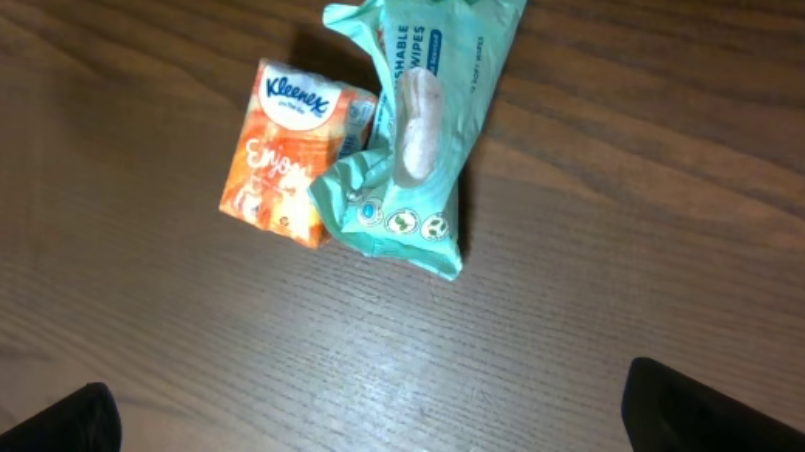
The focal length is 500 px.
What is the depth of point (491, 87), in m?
0.202
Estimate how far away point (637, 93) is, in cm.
20.6
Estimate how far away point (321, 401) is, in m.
0.272
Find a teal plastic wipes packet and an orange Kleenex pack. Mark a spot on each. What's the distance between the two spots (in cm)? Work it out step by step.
Teal plastic wipes packet: pixel (434, 27), depth ≈ 19.2 cm
Orange Kleenex pack: pixel (307, 121), depth ≈ 21.2 cm
Gap across the image ≈ 6.0 cm
Depth gap = 21.2 − 19.2 = 2.0 cm
Total distance = √(gap across the image² + depth gap²) = √(6.0² + 2.0²) = 6.3 cm
